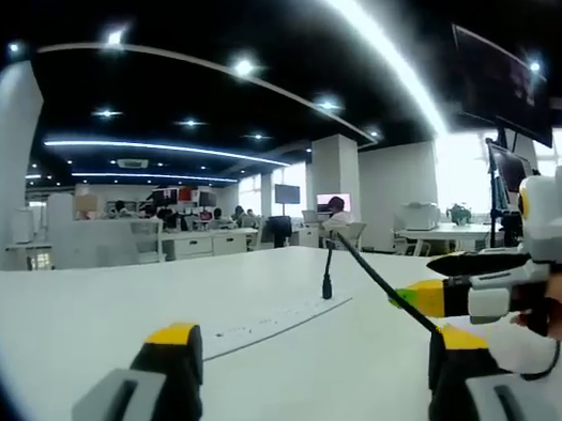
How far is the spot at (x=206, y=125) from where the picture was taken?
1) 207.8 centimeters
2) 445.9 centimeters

2

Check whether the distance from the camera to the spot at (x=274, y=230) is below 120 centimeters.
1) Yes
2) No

2

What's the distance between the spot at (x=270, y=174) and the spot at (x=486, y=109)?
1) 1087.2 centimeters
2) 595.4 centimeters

2

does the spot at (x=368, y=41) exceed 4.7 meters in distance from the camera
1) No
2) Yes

1

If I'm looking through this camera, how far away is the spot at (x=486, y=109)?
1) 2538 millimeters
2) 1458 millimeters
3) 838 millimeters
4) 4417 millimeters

1

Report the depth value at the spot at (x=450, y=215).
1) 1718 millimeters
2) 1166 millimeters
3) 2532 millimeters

3

